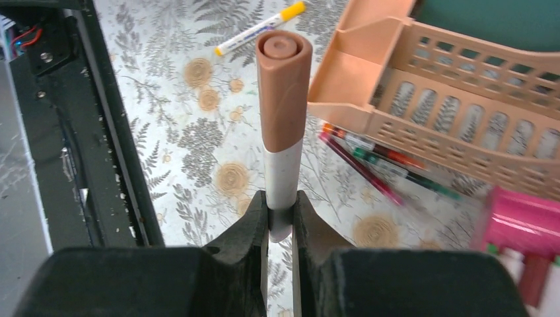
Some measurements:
what's the gap in depth from point 279,176 to point 492,20 -> 13.8 cm
Please report the distance between the lens and point 322,64. -> 29.6 cm
Estimate how far from the lens point 487,165 is. -> 23.4 cm
Give me the depth of point 115,29. -> 40.2 cm
How far is point 411,139 from where the picture was taken? -> 26.4 cm
Can you measure point 279,176 to point 487,165? -> 22.3 cm
What depth would a depth sensor at the camera report for point 43,63? -> 41.2 cm
